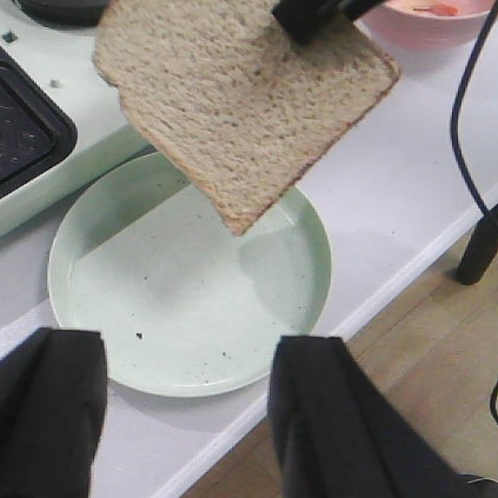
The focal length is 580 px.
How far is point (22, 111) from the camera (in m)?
0.41
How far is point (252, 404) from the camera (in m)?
0.34
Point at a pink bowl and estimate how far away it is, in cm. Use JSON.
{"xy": [398, 22], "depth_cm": 44.6}
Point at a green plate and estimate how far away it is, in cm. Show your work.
Position in the image: (192, 303)
Endpoints: (51, 247), (318, 315)
Apparent span = √((318 - 51)² + (315 - 247)²) = 276 px
Actual span ≈ 17.9 cm
Distance = focal length · actual span / apparent span = 580 · 17.9 / 276 = 37.6 cm
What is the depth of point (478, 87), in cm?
47.0
